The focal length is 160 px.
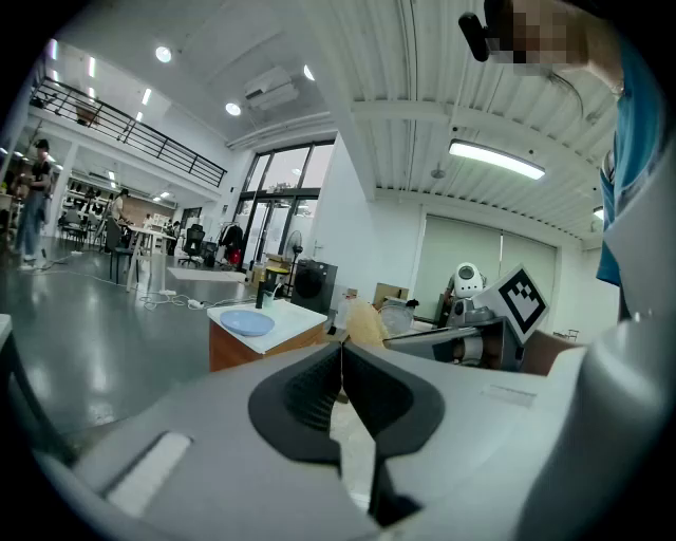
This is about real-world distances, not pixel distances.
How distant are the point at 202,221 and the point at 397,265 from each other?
627.7 cm

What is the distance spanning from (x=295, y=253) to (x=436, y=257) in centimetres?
293.2

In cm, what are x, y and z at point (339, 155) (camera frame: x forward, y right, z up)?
(352.2, 0.1, 277.1)

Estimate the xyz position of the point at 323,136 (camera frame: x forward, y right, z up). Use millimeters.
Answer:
(3837, -452, 3736)

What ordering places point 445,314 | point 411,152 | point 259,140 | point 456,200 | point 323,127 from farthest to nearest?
1. point 259,140
2. point 323,127
3. point 456,200
4. point 445,314
5. point 411,152

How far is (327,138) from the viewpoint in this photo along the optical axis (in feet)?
12.804

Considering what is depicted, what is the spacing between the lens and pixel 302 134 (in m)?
3.788

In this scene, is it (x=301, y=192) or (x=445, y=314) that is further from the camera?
(x=301, y=192)

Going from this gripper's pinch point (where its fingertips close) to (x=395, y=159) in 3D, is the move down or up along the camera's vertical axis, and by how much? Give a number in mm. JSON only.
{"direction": "up", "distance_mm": 1668}

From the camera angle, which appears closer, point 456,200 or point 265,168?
point 456,200

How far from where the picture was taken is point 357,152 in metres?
1.840

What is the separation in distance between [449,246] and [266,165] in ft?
19.006

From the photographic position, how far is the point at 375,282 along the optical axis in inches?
121.50

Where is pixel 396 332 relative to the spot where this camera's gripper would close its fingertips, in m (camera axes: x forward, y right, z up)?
(2.163, 0.865, -0.950)

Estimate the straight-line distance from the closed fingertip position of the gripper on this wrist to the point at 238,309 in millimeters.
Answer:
896

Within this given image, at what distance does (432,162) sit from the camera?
1848mm

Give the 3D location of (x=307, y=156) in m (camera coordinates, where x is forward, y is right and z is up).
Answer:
(4.128, -0.931, 3.244)

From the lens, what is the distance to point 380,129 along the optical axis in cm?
155.7

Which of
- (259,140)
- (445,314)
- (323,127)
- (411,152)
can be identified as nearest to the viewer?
(411,152)

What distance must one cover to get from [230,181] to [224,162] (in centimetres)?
95.1

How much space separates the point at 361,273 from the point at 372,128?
95.69 inches

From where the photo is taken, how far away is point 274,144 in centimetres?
434.2

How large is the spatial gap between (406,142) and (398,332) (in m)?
2.669

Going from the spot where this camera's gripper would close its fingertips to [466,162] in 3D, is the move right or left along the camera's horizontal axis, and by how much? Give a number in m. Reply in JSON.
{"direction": "right", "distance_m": 1.685}

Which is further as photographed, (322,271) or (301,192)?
(301,192)

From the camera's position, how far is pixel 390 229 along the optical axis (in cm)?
305.7

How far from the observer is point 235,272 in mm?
3972
